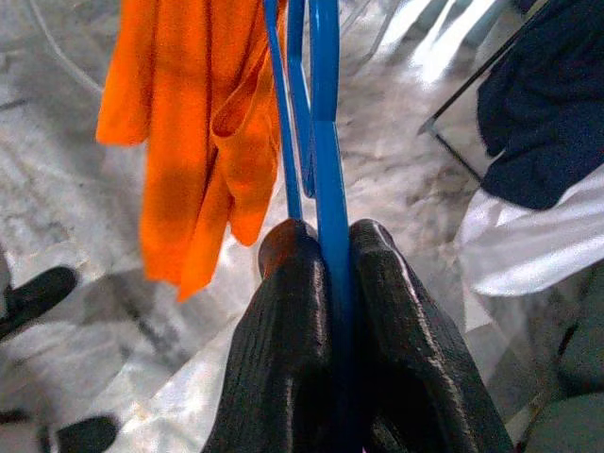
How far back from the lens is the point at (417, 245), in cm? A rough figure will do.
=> Approximately 104 centimeters
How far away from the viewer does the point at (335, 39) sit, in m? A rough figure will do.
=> Approximately 0.08 meters
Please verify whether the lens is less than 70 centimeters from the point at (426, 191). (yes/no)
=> No
